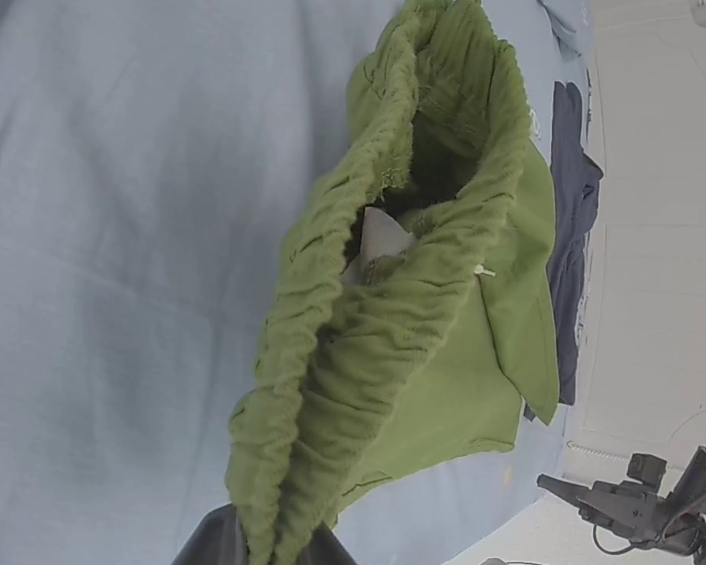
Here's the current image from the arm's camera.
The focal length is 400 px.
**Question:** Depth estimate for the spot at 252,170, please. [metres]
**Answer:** approximately 0.169 metres

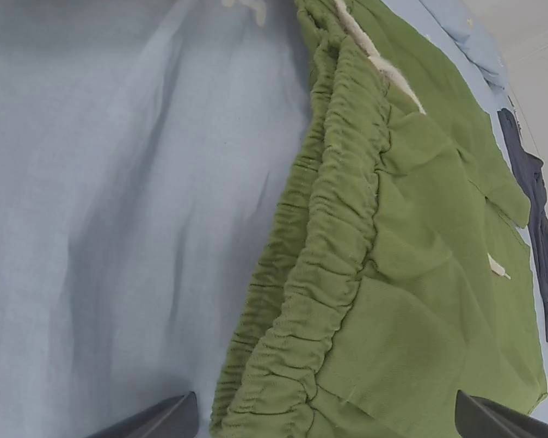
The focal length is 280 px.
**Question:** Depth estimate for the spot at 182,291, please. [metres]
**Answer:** approximately 0.092 metres

